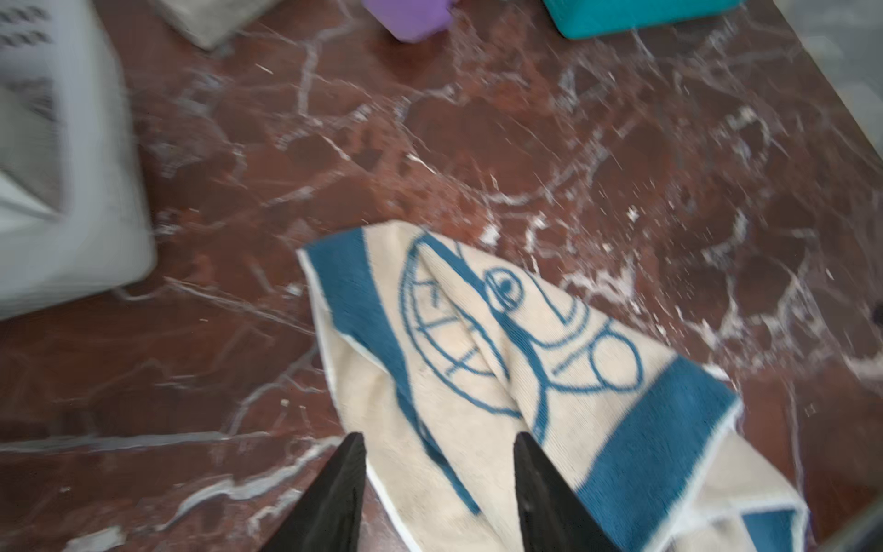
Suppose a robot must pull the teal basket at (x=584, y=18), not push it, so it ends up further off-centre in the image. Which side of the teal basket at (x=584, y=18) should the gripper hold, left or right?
right

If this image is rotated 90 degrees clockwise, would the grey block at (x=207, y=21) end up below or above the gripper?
above

